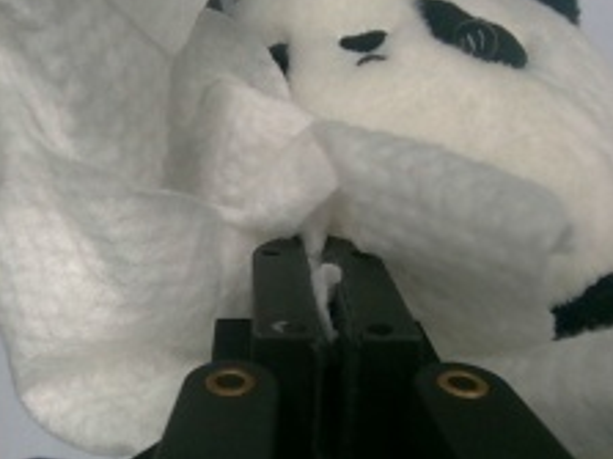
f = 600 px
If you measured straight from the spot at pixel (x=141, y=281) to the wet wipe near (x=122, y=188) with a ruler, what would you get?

Approximately 1.6 cm

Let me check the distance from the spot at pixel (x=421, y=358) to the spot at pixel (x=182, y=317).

Approximately 4.6 cm

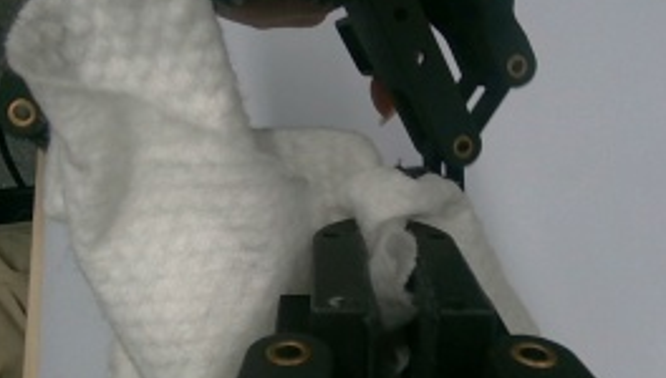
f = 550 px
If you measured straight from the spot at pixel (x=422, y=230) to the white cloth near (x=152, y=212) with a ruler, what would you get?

Approximately 5.1 cm

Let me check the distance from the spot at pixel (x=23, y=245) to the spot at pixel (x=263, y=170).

Approximately 35.9 cm

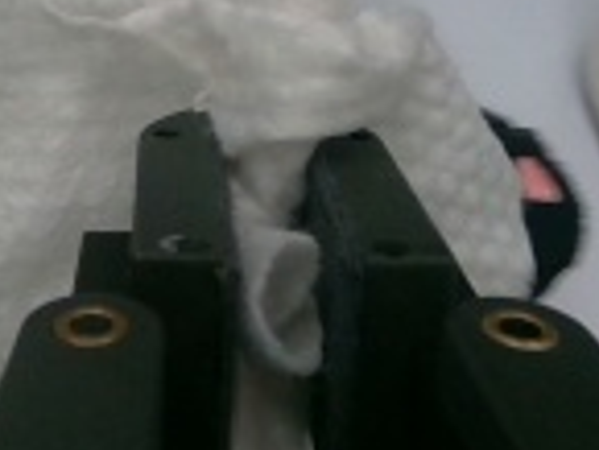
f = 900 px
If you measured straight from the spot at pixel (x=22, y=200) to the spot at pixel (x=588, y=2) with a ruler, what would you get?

Approximately 32.2 cm

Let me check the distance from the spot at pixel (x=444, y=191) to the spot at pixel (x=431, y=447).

Approximately 4.2 cm

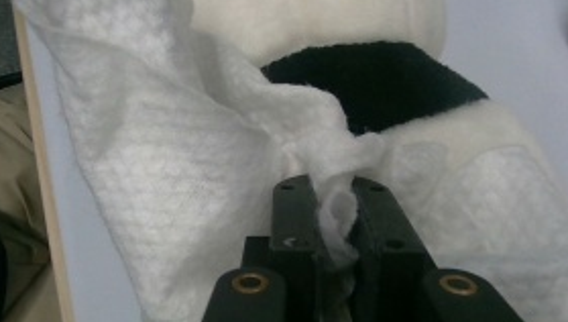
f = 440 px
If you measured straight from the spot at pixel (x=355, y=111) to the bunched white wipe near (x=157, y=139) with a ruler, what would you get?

Approximately 8.5 cm

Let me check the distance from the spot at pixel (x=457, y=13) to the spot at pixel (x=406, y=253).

Approximately 25.5 cm

